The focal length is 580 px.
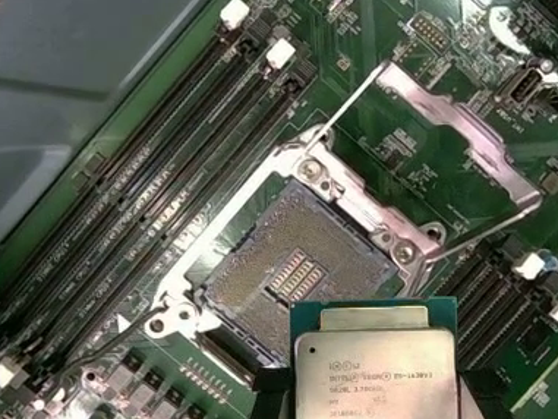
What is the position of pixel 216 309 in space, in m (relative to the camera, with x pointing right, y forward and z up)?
(-0.023, 0.222, -0.037)

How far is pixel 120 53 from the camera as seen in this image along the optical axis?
186 millimetres

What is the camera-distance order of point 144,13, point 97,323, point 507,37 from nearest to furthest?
point 144,13, point 507,37, point 97,323

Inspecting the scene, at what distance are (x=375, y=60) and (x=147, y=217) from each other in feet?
0.335

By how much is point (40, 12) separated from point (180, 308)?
0.405 feet

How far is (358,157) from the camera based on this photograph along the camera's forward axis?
0.698ft

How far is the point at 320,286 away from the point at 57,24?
0.126 m

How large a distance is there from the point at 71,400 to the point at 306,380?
12.4 cm

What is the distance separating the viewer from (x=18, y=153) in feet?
0.599

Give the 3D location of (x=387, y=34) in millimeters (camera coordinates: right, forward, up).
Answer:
(40, 205, 64)

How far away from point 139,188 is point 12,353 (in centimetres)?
7.3

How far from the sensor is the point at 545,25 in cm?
20.1

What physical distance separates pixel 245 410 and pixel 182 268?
60 mm

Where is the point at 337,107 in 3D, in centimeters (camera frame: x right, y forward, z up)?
(2.2, 21.1, 3.8)

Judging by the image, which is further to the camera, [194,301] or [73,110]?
[194,301]

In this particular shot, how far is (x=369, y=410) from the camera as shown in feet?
0.482

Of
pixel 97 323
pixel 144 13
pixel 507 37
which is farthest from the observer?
pixel 97 323

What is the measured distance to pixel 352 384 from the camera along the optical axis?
14.8cm

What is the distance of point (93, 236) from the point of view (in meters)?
0.223

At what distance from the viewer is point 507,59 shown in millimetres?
204

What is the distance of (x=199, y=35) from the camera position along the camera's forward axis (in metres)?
0.209

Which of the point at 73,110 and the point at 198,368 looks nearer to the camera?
the point at 73,110
